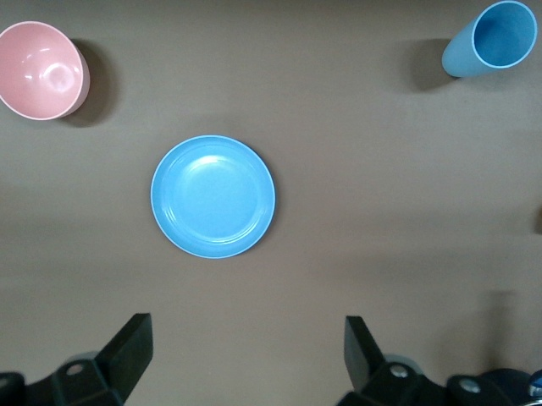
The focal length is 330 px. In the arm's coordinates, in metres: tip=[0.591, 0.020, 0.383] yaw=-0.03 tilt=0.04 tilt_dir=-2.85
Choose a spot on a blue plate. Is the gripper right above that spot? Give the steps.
Blue plate: at (212, 188)
Where the gripper would land: (271, 212)
Gap right in the image ~ -0.096 m
Gap up in the image ~ 0.039 m
Image right, in the arm's axes = (cos(yaw), sin(yaw)) = (cos(-0.03), sin(-0.03)) = (1.000, -0.030)
Image up, in the arm's axes = (-sin(yaw), cos(yaw)) = (0.030, 1.000)
Move = gap right * image right + gap up * image up = -0.096 * (1.000, -0.030) + 0.039 * (0.030, 1.000) = (-0.095, 0.042) m
Goal = tip + move = (0.591, 0.020) + (-0.095, 0.042) = (0.496, 0.062) m
Distance to move = sqrt((-0.095)**2 + 0.042**2) = 0.104 m
Lined up (within 0.02 m)? 0.104 >= 0.02, so no
